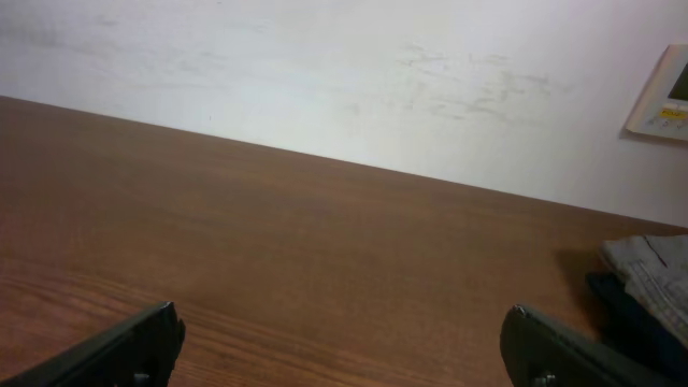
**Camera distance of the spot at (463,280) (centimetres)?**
39 centimetres from the camera.

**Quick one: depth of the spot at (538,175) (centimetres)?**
Looks like 60 centimetres.

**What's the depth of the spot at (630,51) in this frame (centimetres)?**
The depth is 49 centimetres.

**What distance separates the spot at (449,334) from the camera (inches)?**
Estimated at 13 inches.

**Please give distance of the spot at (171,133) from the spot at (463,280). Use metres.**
It's about 0.57 metres.

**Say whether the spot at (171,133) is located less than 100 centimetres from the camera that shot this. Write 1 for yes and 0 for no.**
1

